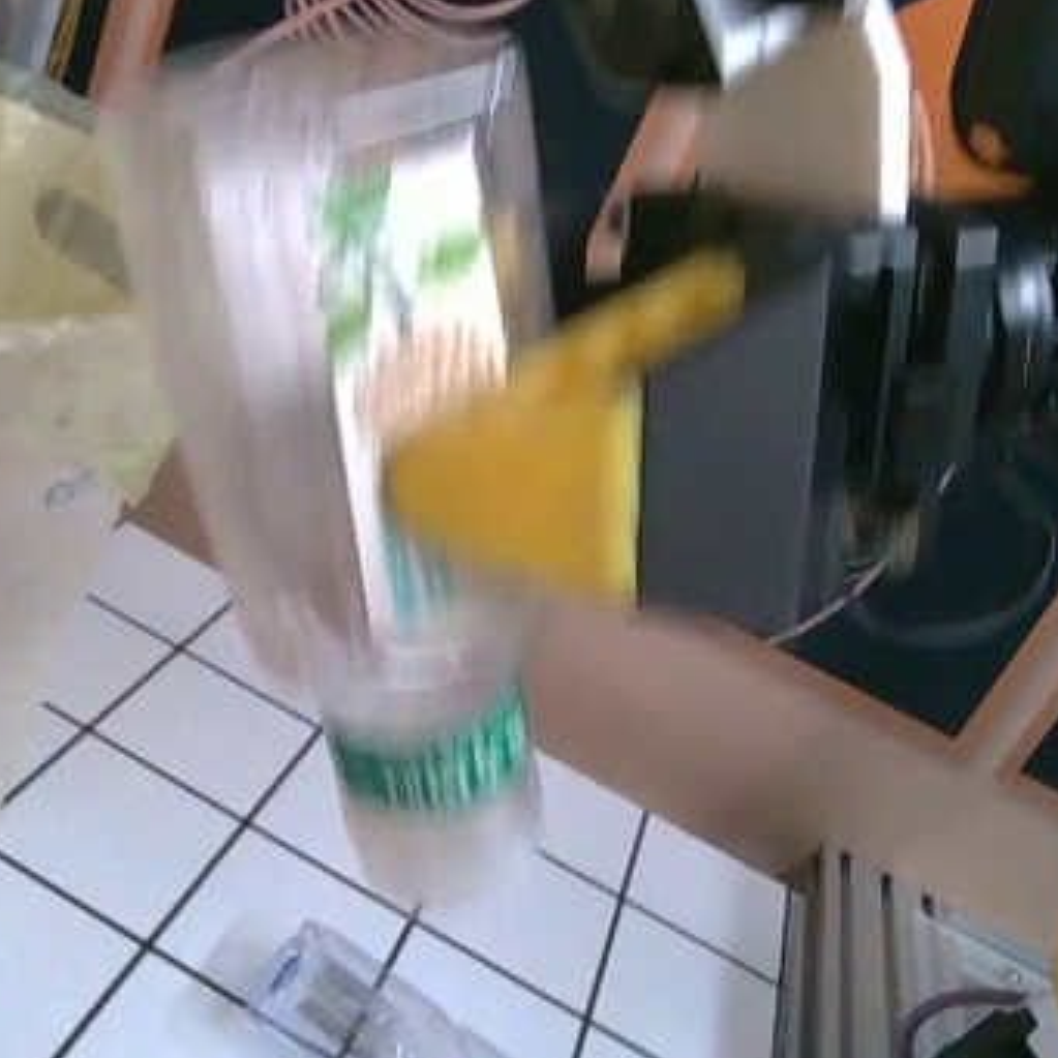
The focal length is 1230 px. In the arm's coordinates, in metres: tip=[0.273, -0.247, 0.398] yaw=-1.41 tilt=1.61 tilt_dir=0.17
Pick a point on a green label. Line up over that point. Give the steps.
Green label: pixel (339, 308)
Going straight down, the gripper lands: below the picture
Offset right in the picture ≈ -0.022 m
Offset up in the picture ≈ 0.102 m
Picture right, in the arm's axes = (cos(yaw), sin(yaw)) = (cos(-1.41), sin(-1.41)) = (0.160, -0.987)
Picture up, in the arm's axes = (-sin(yaw), cos(yaw)) = (0.987, 0.160)
Move = offset right * picture right + offset up * picture up = -0.022 * (0.160, -0.987) + 0.102 * (0.987, 0.160) = (0.097, 0.038) m
Goal = tip + move = (0.273, -0.247) + (0.097, 0.038) = (0.370, -0.209) m
Distance to move = sqrt(0.097^2 + 0.038^2) = 0.104 m
Already lined up (within 0.02 m)? 0.104 >= 0.02, so no
